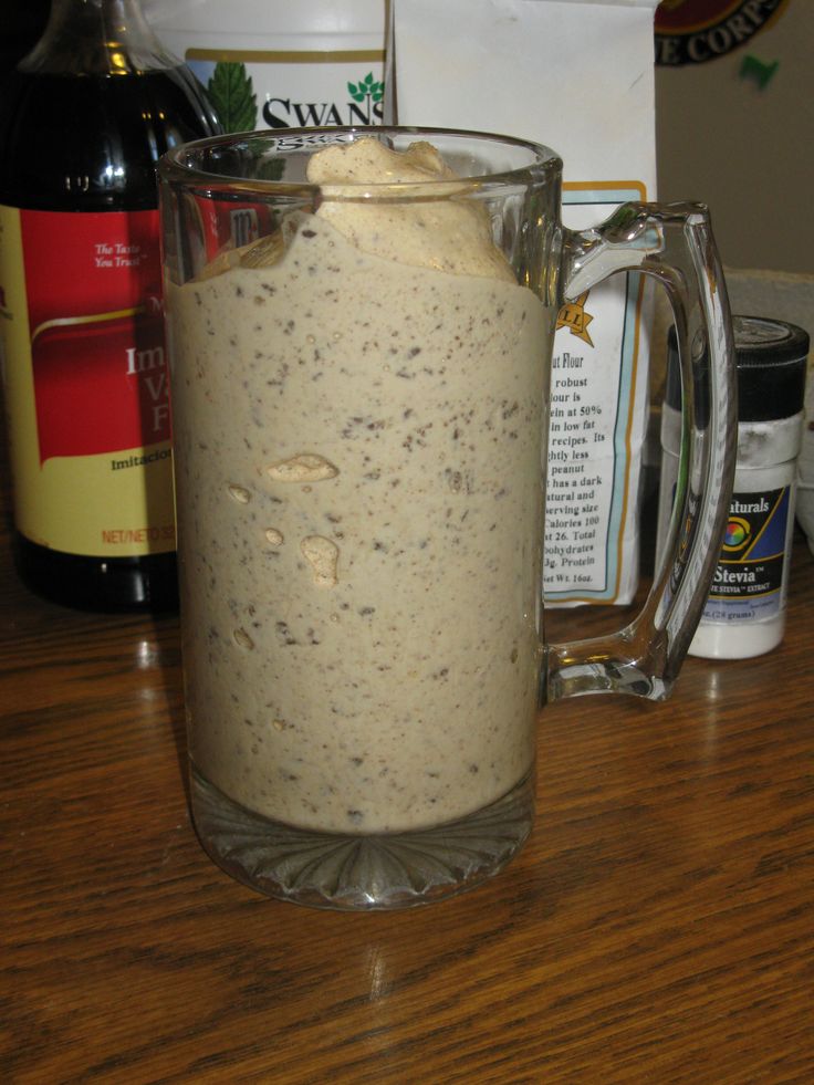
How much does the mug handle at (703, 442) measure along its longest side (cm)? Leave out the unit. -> 11.4
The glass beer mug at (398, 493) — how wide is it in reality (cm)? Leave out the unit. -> 11.9
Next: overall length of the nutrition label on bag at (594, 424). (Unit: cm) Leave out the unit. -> 12.0
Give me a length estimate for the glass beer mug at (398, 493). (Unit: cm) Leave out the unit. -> 16.8
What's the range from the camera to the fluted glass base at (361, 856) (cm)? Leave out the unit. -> 44.6
